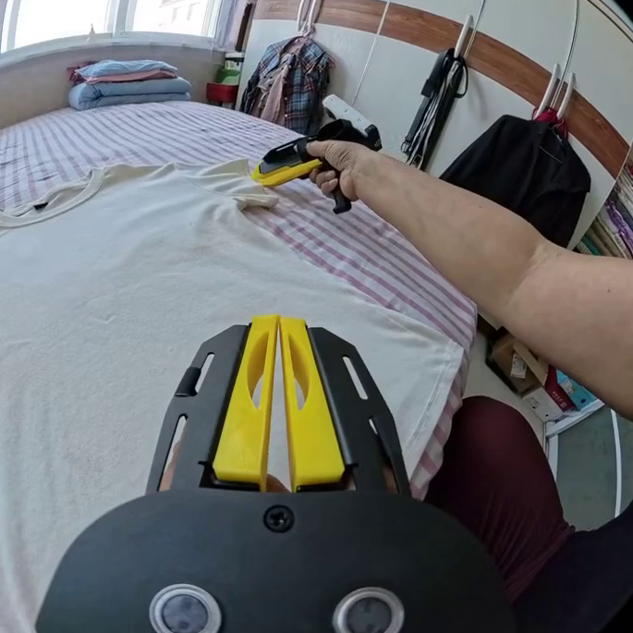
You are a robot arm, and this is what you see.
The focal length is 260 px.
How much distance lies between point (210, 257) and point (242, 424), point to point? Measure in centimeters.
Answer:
24.6 centimeters.
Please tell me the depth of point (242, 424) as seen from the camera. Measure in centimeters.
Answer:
7.0 centimeters.
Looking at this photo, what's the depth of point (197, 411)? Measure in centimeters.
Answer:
7.1 centimeters.
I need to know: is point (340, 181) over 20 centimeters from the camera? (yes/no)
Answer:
Yes.
